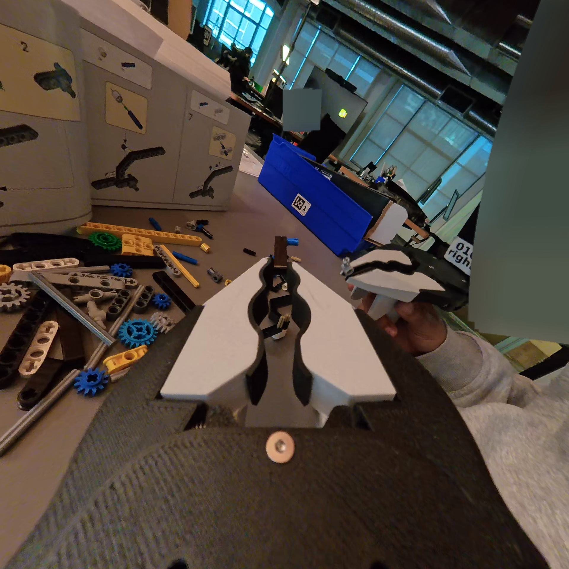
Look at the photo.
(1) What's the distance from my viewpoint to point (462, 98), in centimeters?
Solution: Depth: 469.8 centimeters.
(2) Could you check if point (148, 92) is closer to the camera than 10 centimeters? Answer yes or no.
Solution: no
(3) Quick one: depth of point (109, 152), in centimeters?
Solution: Approximately 20.5 centimeters.
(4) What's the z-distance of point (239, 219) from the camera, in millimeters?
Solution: The depth is 366 millimeters.
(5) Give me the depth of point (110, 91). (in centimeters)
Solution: I'd estimate 18.4 centimeters.
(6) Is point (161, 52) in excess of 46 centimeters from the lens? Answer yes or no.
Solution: no
